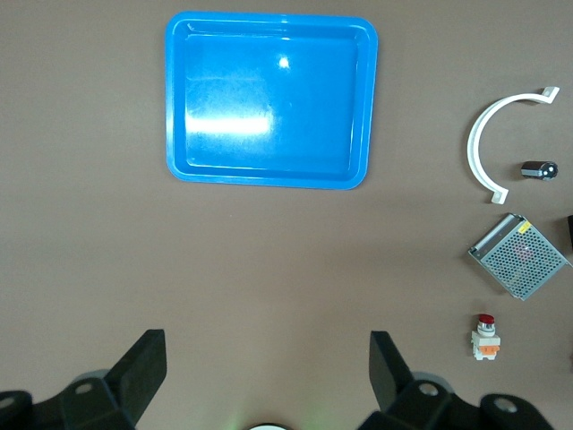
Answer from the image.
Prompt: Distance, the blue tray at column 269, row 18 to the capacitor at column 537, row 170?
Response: 48.6 centimeters

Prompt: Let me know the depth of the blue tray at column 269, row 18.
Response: 53.0 centimeters

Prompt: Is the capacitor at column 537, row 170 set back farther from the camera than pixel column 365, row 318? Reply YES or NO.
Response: NO

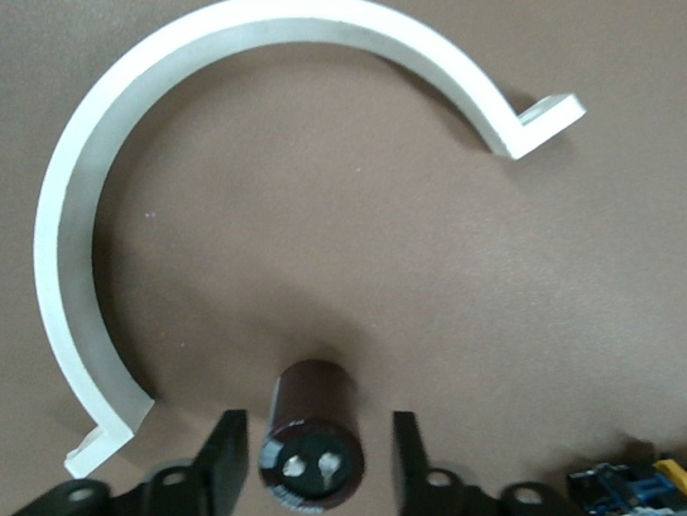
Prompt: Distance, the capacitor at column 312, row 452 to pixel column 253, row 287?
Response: 6.3 centimeters

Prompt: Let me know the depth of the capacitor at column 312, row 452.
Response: 13.1 centimeters

